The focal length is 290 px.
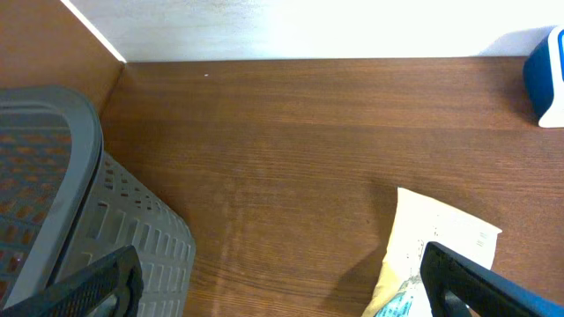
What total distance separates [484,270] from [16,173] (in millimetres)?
469

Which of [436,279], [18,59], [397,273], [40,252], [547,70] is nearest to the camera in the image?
[436,279]

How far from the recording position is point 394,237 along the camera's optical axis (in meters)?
0.38

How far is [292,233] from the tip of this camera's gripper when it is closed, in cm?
33.8

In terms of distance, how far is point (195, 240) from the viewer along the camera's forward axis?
0.45 meters

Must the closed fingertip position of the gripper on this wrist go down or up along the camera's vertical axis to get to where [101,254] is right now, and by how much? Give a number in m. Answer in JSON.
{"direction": "down", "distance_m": 0.040}

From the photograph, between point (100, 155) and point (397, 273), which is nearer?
point (100, 155)

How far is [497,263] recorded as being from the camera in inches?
14.19

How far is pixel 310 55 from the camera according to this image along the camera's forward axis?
56.0 centimetres

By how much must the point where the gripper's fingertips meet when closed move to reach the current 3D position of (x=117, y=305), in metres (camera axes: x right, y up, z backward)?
(-0.049, -0.010, 0.011)

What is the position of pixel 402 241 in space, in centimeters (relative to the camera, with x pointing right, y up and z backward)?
(15.5, -10.7, -37.1)

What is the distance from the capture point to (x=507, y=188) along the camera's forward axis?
0.40m

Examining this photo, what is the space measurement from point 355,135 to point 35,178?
45.1cm

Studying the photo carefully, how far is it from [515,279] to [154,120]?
629 millimetres

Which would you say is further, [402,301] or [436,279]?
[402,301]

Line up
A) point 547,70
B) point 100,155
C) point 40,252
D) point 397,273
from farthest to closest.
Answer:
point 547,70 → point 397,273 → point 100,155 → point 40,252

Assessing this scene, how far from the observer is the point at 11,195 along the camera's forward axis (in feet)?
1.19

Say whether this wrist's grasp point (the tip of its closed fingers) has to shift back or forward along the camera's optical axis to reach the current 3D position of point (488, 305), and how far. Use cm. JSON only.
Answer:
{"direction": "back", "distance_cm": 3.1}

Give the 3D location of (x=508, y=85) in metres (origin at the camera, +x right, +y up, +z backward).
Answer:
(0.368, 0.121, -0.464)

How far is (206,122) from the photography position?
0.54m

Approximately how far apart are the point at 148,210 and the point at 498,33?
569 mm

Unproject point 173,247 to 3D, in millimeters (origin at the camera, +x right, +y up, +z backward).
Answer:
(-136, -109, -351)

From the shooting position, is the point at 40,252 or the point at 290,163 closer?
the point at 40,252

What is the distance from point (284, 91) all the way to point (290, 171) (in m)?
0.17

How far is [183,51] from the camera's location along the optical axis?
0.61 meters

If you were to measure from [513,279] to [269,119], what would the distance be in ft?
1.37

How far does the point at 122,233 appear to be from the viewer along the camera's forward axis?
0.24 meters
